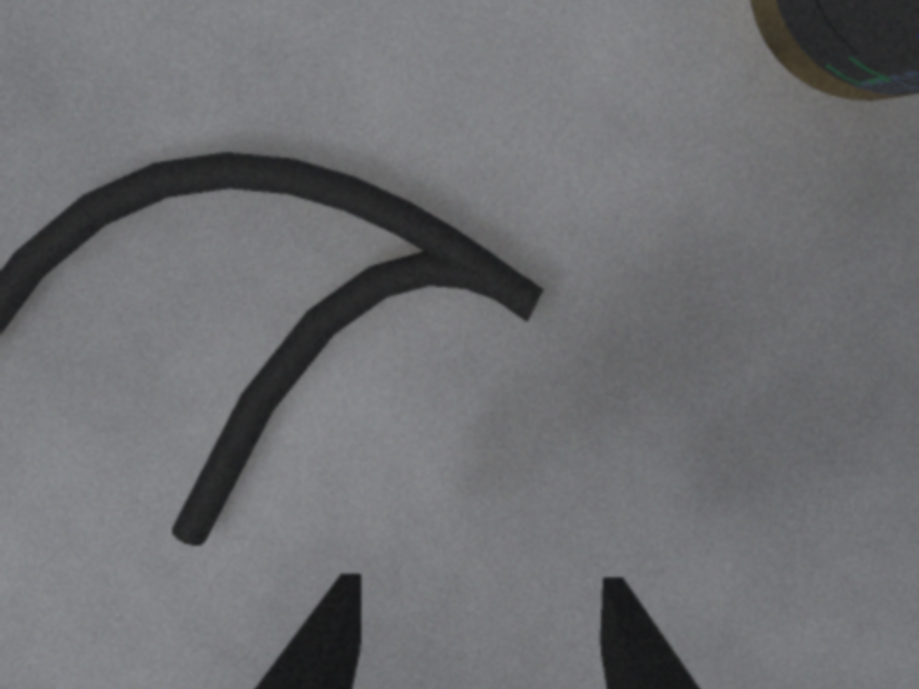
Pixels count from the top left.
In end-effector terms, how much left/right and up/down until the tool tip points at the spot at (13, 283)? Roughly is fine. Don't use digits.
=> Left eighty-five millimetres, up fifty millimetres
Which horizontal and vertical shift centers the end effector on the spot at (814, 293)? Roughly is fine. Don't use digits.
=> Right sixty-two millimetres, up forty-seven millimetres
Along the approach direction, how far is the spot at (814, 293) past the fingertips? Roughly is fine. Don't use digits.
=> Twenty-seven millimetres
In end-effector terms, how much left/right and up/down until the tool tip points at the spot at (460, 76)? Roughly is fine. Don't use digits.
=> Left four millimetres, up eighty-eight millimetres
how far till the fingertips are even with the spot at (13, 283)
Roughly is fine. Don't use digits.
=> Twenty-five millimetres
